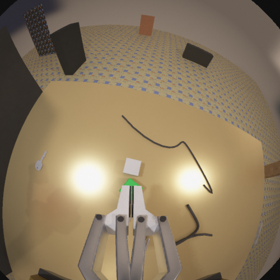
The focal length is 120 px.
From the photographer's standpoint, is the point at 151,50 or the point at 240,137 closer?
the point at 240,137

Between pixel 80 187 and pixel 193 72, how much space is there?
2.207m

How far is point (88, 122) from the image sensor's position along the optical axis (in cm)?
26.2

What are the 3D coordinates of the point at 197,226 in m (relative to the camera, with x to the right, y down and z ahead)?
(0.142, 0.206, 0.198)

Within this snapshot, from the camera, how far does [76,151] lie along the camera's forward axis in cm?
23.4

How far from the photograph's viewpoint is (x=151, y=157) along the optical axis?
0.252 metres

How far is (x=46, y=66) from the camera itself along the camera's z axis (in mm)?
1384

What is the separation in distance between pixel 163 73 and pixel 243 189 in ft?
5.556

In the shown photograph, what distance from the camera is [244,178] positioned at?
0.862ft

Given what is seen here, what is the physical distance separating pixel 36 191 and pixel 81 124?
21.1 centimetres

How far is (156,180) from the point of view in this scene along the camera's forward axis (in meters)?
0.235

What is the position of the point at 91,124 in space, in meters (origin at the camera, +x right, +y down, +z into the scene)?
(-0.118, -0.040, 0.262)

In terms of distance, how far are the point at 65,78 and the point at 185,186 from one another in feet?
6.180

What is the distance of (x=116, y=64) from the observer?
4.798ft

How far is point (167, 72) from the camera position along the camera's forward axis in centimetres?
151.6

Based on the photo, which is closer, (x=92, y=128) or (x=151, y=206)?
(x=151, y=206)

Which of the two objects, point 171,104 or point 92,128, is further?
point 171,104
